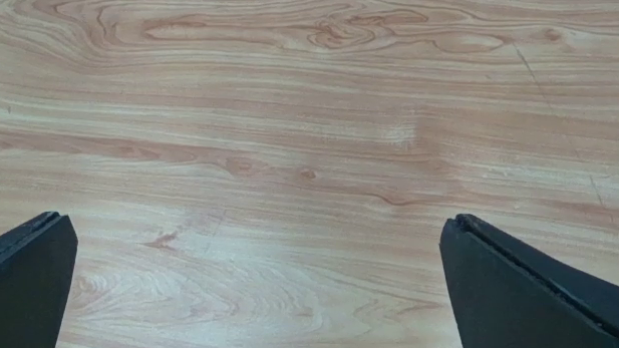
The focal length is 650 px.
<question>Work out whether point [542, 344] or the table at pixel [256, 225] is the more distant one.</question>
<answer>The table at pixel [256, 225]</answer>
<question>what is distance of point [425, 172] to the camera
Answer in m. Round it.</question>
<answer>About 0.43 metres</answer>
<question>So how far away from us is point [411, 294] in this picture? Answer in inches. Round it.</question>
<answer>About 16 inches</answer>
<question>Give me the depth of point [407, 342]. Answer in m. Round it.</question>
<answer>About 0.41 metres</answer>
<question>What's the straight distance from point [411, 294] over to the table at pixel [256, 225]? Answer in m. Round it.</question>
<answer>About 0.11 metres</answer>
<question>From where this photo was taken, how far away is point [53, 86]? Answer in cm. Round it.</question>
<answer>About 48 centimetres</answer>
